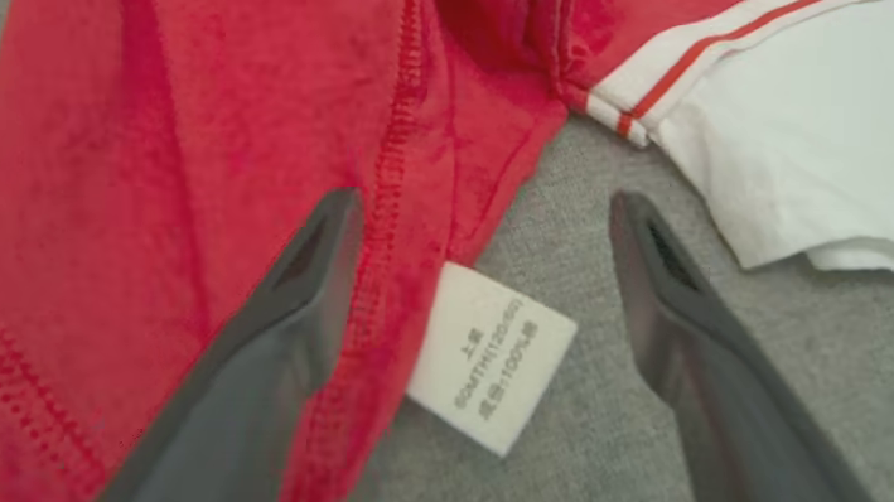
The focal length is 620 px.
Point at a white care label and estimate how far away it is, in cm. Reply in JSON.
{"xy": [492, 353], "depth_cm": 11.1}
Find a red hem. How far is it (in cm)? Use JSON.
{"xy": [18, 413], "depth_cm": 10.1}
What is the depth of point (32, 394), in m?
0.103
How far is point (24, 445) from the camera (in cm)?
9.9
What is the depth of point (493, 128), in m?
0.153
